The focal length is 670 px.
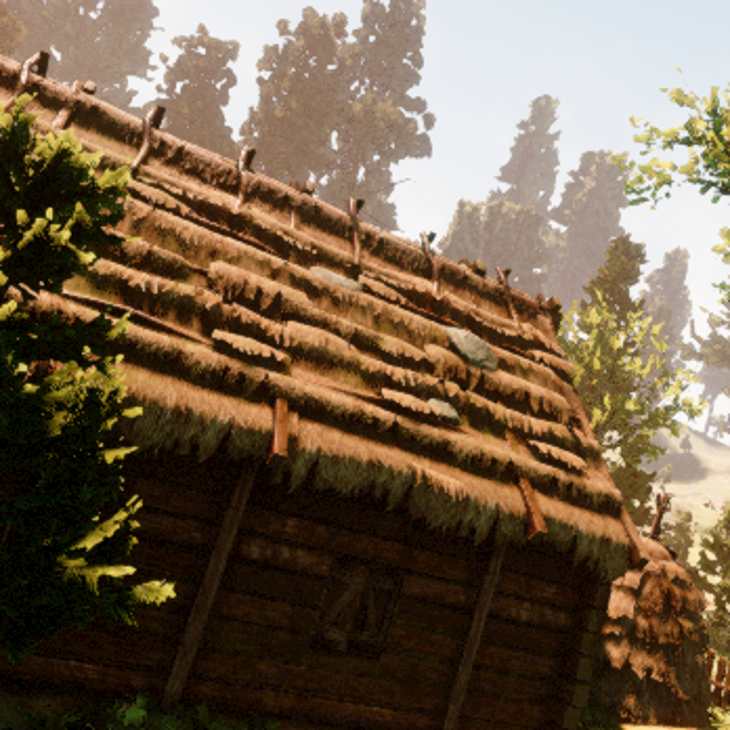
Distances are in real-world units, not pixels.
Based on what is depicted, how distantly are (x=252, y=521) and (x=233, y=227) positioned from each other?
5021 mm

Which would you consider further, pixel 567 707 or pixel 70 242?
pixel 567 707

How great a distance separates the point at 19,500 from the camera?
6265 mm

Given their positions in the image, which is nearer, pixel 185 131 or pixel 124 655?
pixel 124 655

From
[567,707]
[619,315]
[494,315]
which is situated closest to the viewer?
[567,707]

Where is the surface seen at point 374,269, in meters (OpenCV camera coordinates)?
(0.19, -1.77, 12.28)

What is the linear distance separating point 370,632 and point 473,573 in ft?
5.64

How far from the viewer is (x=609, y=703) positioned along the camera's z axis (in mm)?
11752

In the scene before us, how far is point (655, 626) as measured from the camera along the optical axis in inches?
472

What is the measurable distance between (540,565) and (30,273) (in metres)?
8.25

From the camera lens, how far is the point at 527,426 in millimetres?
11277

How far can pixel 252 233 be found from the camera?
37.4ft

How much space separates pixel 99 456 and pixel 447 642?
242 inches

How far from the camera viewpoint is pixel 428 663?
385 inches

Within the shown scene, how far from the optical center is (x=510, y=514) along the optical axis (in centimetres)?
973

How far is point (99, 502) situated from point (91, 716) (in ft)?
10.7

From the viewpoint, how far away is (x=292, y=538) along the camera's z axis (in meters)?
9.02

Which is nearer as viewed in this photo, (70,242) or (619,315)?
(70,242)

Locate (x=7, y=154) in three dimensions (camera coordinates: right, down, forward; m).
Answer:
(-2.87, -1.71, 5.52)

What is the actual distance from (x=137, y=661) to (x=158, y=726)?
0.78m

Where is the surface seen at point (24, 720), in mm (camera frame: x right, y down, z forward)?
(-3661, 3824, 7609)

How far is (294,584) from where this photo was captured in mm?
9072

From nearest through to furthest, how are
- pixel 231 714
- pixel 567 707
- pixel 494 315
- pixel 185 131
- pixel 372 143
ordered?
pixel 231 714, pixel 567 707, pixel 494 315, pixel 185 131, pixel 372 143
